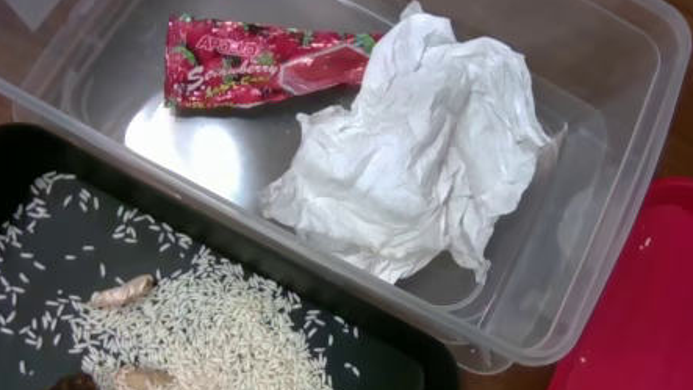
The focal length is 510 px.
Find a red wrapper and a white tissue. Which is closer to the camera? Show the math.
Red wrapper: pixel (240, 65), depth ≈ 30.2 cm
White tissue: pixel (399, 185), depth ≈ 26.6 cm
Compare the depths: 26.6 < 30.2
Closer: white tissue
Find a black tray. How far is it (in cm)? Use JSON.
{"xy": [402, 389], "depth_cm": 28.7}
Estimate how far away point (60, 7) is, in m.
0.28
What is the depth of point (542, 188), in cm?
31.8
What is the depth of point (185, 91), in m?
0.29
